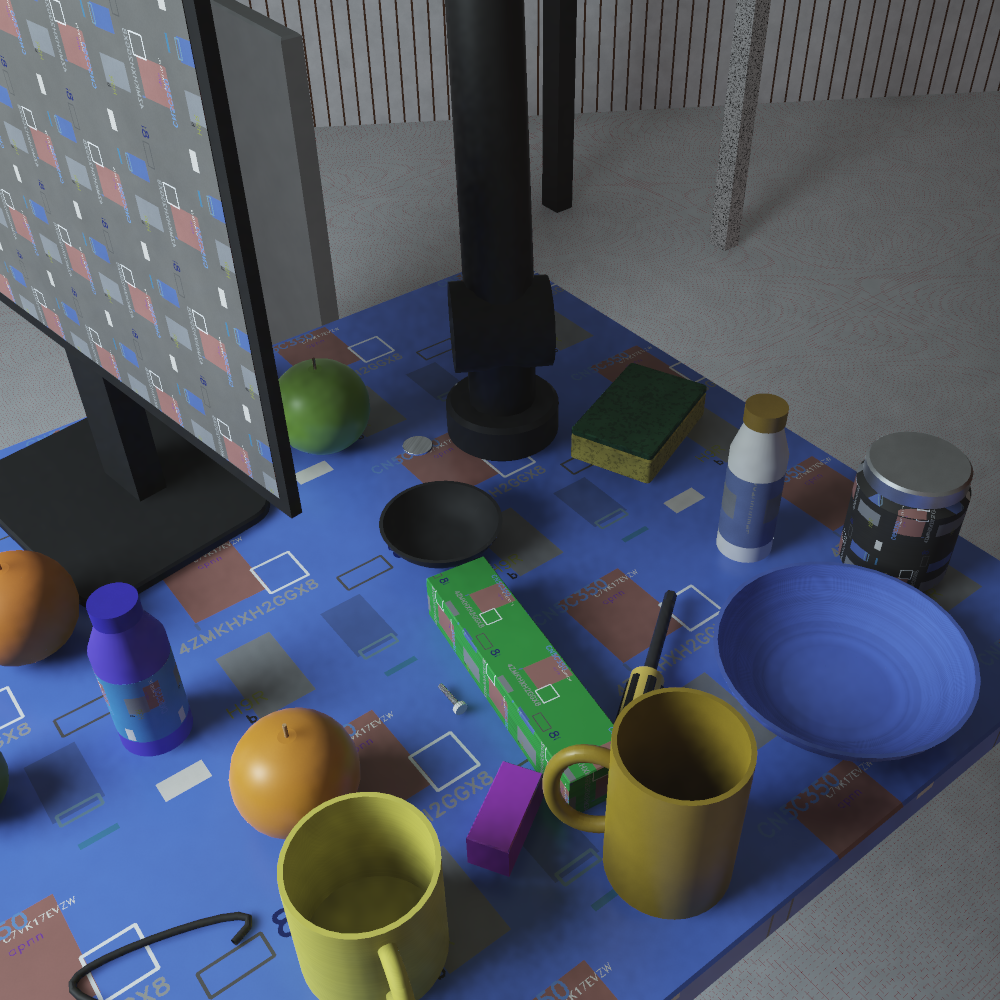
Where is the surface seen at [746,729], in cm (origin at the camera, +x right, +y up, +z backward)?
(13.1, -12.2, -59.1)

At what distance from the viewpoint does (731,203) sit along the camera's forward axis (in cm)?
290.1

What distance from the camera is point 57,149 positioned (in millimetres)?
653

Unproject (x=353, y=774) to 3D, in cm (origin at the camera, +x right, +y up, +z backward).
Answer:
(-8.6, -16.1, -65.4)

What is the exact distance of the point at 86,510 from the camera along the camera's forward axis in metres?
0.892

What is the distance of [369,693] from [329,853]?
153 mm

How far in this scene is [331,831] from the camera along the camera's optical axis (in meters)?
0.608

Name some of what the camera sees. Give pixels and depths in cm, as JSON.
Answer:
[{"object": "sponge", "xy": [638, 422], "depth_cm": 93.0}, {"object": "block", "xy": [505, 818], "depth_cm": 65.0}]

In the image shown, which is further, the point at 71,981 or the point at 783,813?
the point at 783,813

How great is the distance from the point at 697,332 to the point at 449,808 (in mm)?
2152

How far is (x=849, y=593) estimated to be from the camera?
0.788m

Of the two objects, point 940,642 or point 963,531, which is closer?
point 940,642

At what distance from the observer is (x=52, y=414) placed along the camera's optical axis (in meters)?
2.488

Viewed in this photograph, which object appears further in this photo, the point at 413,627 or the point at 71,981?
the point at 413,627

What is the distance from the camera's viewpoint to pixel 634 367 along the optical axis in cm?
99.2

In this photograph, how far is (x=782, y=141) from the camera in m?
3.525

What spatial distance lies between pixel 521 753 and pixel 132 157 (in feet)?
1.386

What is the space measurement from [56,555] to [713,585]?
0.499 m
